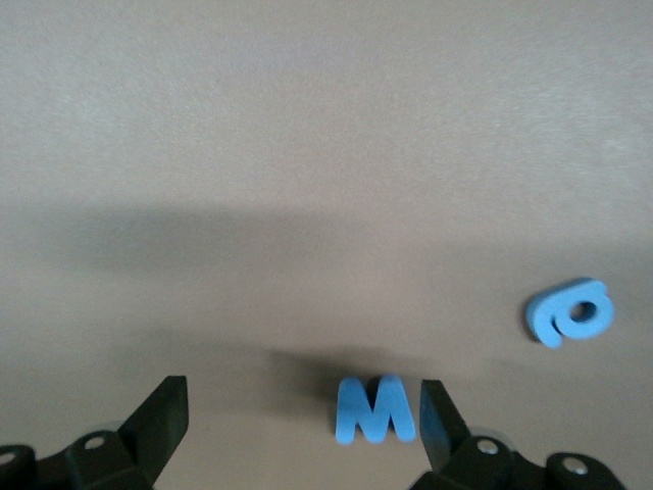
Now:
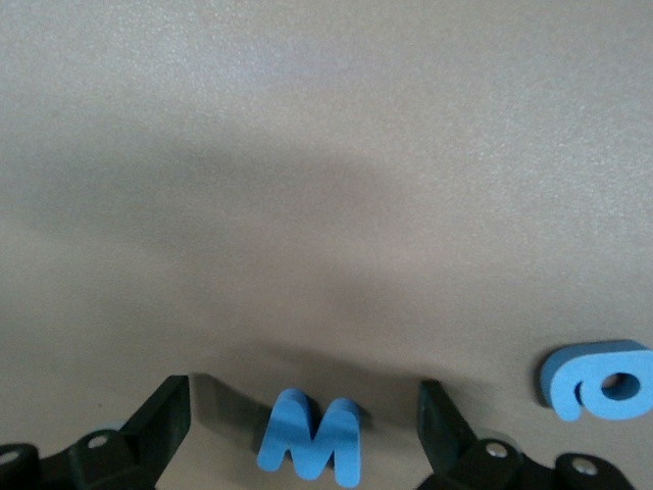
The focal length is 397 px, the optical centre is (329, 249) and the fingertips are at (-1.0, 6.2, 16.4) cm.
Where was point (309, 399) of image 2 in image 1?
[363, 381]
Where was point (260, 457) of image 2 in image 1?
[338, 434]
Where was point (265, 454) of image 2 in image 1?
[341, 431]
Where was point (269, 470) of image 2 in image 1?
[347, 442]
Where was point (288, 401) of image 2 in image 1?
[348, 387]
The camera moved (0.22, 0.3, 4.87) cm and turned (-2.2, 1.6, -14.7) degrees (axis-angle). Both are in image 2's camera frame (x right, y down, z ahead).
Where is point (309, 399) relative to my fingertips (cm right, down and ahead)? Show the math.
In image 1: (363, 381)
Lens distortion: small
Corrected for the turn = (363, 381) rotated by (2.2, -1.6, 14.7) degrees = (319, 367)
Disparity in y = 367 - 399 = -32 px
Pixels from centre = 367 - 249 = 118 px
Depth = (focal length * move down - pixels from centre * move ahead) / disparity = (397 * 0.3 - 118 * 4.87) / (-32) = (119.1 - 574.66) / (-32) = -455.56 / (-32) = 14.2 cm
Right of the camera = (x - centre x) * depth / focal length = (309 - 329) * 14.2 / 397 = -0.7 cm
Down from the camera = (y - centre y) * depth / focal length = (399 - 249) * 14.2 / 397 = 5.4 cm
Offset = (right, down, depth) - fingertips = (-0.7, 5.4, 14.2) - (-1.0, 6.2, 16.4) = (0.3, -0.8, -2.2) cm
Between the fingers? maybe
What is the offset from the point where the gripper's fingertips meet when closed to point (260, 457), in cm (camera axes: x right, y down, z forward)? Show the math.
In image 1: (338, 434)
Lens distortion: small
Corrected for the turn = (338, 434) rotated by (2.2, -1.6, 14.7) degrees = (282, 411)
Disparity in y = 411 - 457 = -46 px
Pixels from centre = 411 - 249 = 162 px
Depth = (focal length * move down - pixels from centre * move ahead) / disparity = (397 * 0.3 - 162 * 4.87) / (-46) = (119.1 - 788.94) / (-46) = -669.84 / (-46) = 14.6 cm
Right of the camera = (x - centre x) * depth / focal length = (260 - 329) * 14.6 / 397 = -2.5 cm
Down from the camera = (y - centre y) * depth / focal length = (457 - 249) * 14.6 / 397 = 7.6 cm
Offset = (right, down, depth) - fingertips = (-2.5, 7.6, 14.6) - (-1.0, 6.2, 16.4) = (-1.5, 1.4, -1.8) cm
Between the fingers? maybe
